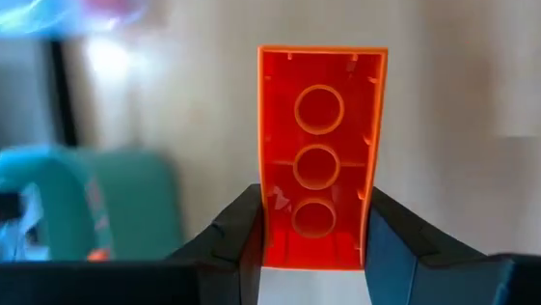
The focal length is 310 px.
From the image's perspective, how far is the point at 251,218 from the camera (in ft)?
0.261

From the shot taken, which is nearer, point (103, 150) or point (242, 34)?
point (242, 34)

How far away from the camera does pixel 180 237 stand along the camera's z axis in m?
0.277

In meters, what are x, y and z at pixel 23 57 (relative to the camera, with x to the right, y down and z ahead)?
(-0.276, -0.106, 0.354)

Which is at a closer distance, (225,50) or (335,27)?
(335,27)

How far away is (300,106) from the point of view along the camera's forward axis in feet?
0.273

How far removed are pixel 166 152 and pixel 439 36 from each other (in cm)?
22.4

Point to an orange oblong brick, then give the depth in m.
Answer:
(322, 153), 0.086 m

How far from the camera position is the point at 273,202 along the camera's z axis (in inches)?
3.61

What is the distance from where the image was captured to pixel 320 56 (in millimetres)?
79

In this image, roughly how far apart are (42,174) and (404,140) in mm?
312

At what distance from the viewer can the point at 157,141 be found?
0.920 ft

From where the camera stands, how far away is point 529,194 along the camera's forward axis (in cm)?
15.7

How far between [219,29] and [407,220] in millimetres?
201

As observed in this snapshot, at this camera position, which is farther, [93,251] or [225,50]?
[93,251]

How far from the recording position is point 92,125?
320mm

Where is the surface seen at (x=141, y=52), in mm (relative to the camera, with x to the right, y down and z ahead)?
(-111, -86, 271)

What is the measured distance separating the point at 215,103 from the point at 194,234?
0.384 ft
